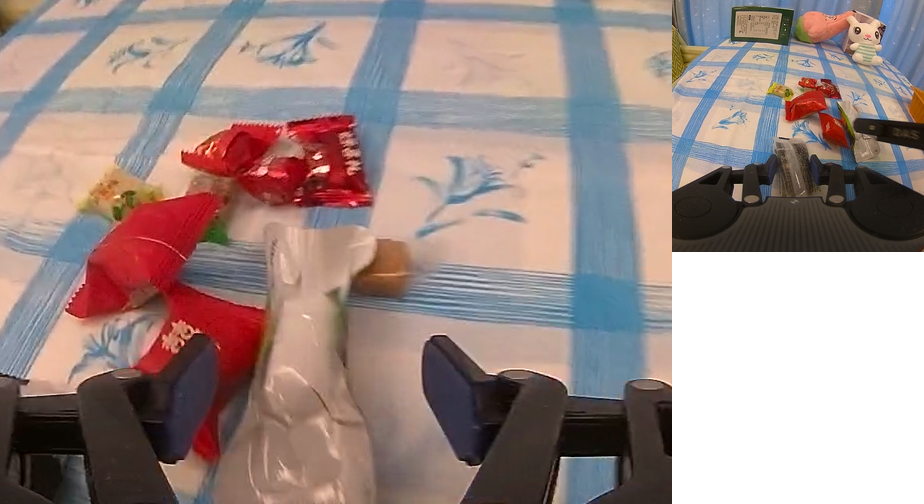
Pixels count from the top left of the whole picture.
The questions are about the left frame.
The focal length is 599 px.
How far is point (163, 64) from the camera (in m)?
0.388
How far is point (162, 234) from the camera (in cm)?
22.6
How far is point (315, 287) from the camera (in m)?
0.205
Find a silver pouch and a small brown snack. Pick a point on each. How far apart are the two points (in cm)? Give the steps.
Silver pouch: pixel (308, 372), depth ≈ 18.6 cm
Small brown snack: pixel (388, 273), depth ≈ 22.7 cm
Offset across the image ≈ 4.1 cm
Depth offset = 22.7 − 18.6 = 4.1 cm
Straight-line distance = √(offset across the image² + depth offset²) = √(4.1² + 4.1²) = 5.8 cm
